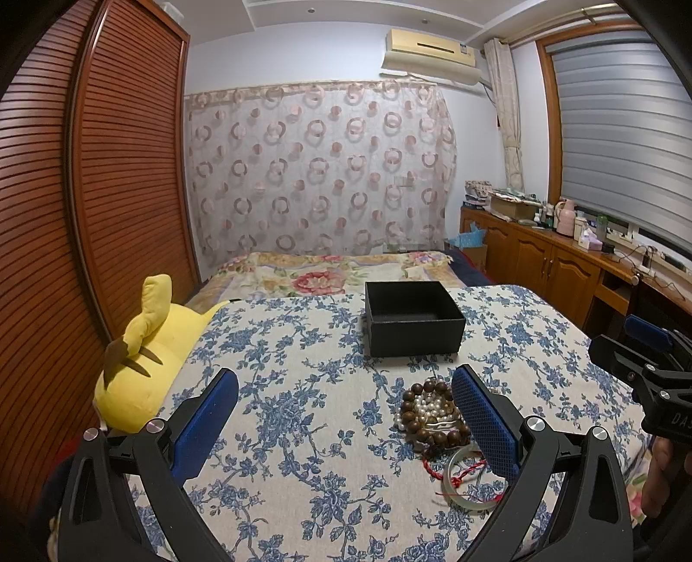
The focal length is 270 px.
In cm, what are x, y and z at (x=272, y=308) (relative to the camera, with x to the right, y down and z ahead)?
(-13.5, 2.7, 47.9)

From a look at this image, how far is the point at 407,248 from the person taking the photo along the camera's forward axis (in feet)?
7.657

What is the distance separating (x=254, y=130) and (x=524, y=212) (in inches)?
85.24

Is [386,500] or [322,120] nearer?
[386,500]

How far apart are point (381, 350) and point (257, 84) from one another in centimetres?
233.4

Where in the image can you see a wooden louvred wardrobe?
(87, 216)

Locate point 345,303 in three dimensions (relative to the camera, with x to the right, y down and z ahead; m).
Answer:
(0.000, 0.016, 0.496)

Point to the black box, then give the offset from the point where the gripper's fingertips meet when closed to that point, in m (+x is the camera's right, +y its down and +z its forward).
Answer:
(413, 322), offset (0.085, 0.001, 0.195)

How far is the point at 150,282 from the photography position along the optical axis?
0.498 m

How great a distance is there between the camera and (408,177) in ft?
6.777

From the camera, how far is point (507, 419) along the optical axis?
0.068 meters

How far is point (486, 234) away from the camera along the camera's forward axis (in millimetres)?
1889

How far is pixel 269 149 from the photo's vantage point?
185.9 cm

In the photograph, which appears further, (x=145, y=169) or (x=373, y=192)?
(x=373, y=192)

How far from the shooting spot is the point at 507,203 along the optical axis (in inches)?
63.12

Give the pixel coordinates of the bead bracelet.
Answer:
(433, 415)

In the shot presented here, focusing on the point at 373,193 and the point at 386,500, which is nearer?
the point at 386,500

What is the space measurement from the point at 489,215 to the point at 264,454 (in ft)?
7.093

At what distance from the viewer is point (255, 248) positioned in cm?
218.9

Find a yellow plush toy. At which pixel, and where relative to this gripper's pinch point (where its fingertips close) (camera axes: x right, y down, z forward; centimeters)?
(143,359), offset (-44.3, 10.7, 31.5)

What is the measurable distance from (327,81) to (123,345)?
2.256m
